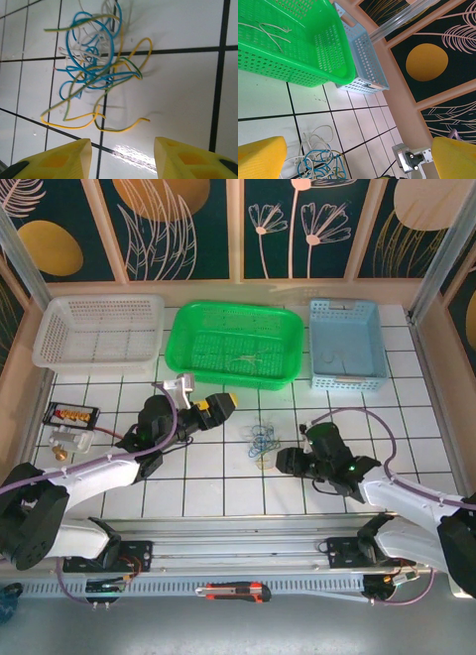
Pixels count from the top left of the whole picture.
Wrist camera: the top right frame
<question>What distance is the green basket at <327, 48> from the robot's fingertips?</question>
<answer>32.3 cm.</answer>
